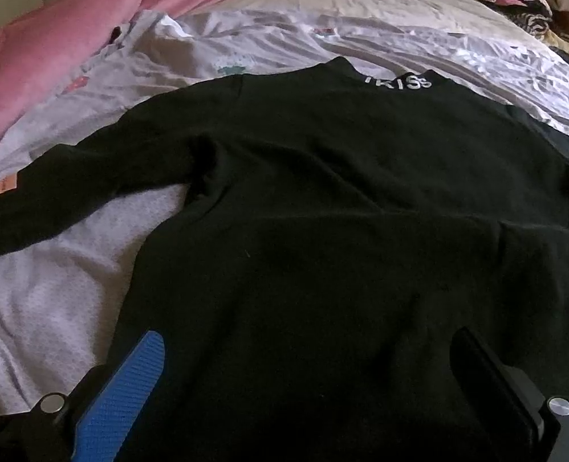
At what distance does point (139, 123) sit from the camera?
319mm

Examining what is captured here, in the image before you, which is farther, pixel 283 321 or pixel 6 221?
pixel 6 221

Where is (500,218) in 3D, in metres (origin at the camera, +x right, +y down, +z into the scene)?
(0.173, -0.011, 0.245)

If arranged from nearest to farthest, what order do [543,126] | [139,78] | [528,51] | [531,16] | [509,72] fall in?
1. [543,126]
2. [139,78]
3. [509,72]
4. [528,51]
5. [531,16]

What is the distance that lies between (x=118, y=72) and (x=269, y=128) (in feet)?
1.180

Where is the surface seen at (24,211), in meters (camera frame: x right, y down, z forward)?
(-0.238, -0.018, 0.256)

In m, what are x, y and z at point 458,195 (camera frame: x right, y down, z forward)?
(0.142, -0.030, 0.261)

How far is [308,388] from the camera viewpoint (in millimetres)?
159

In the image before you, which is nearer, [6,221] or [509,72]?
[6,221]

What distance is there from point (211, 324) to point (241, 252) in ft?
0.166

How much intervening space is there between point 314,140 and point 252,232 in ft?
0.399

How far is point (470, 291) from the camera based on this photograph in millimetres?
195

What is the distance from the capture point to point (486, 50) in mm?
576

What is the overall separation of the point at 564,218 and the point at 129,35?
75.8 cm

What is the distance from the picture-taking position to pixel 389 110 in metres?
0.342

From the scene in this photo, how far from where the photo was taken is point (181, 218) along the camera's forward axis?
0.753 feet

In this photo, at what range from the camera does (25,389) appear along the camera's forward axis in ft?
0.492

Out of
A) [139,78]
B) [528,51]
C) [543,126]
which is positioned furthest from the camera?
[528,51]

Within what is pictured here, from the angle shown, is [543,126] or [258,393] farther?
[543,126]

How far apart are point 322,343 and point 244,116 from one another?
9.04 inches

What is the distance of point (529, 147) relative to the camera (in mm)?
314

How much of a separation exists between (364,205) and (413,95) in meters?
0.207

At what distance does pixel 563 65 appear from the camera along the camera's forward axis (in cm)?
60.4
